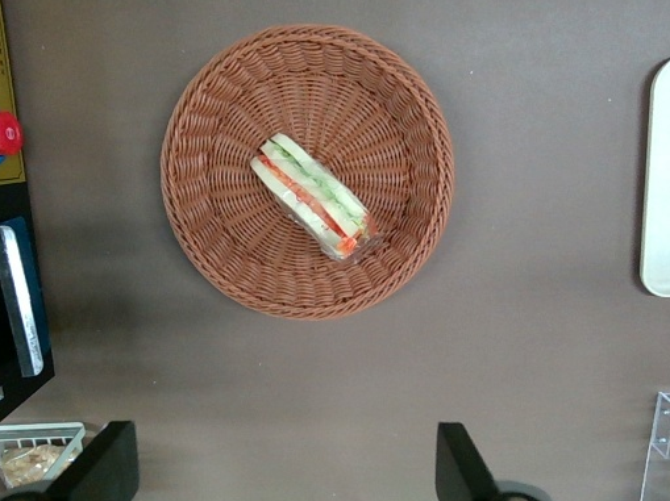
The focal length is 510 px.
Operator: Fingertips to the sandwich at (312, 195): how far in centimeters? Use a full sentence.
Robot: The distance from the fingertips to the sandwich at (312, 195) is 33.9 cm.
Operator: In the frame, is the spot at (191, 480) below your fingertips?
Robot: Yes.
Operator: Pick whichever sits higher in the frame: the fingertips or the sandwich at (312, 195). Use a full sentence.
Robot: The sandwich at (312, 195) is higher in the frame.
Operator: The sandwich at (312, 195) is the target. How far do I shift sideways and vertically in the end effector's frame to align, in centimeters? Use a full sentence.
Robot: To center the sandwich at (312, 195) on the tool axis, the gripper moves 0.1 cm left and 6.6 cm up.
